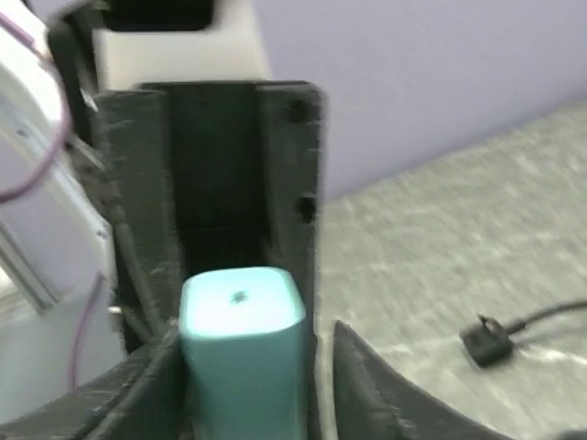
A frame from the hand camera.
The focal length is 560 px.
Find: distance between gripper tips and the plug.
Approx. 36.8 cm.
